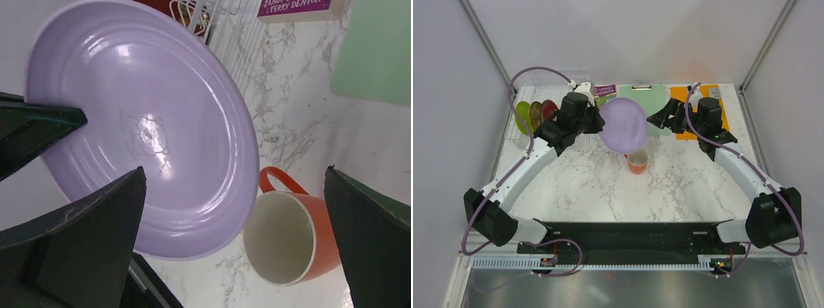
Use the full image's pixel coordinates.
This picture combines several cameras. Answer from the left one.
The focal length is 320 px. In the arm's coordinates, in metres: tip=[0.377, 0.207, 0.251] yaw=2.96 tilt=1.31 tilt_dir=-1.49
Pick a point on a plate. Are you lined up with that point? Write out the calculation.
Plate: pixel (143, 123)
Going straight down, the gripper lands at: (398, 210)
Error right in the image ≈ -0.103 m
Error up in the image ≈ 0.056 m
Image right, in the arm's axes = (cos(yaw), sin(yaw)) = (cos(2.96), sin(2.96)) = (-0.984, 0.181)
Image up, in the arm's axes = (-sin(yaw), cos(yaw)) = (-0.181, -0.984)
Move = error right × image right + error up × image up = -0.103 × (-0.984, 0.181) + 0.056 × (-0.181, -0.984) = (0.091, -0.074) m
Target = tip + move = (0.377, 0.207) + (0.091, -0.074) = (0.468, 0.133) m
Length of the move = √(0.091² + (-0.074)²) = 0.117 m
Lined up (within 0.02 m)? 0.117 ≥ 0.02, so no
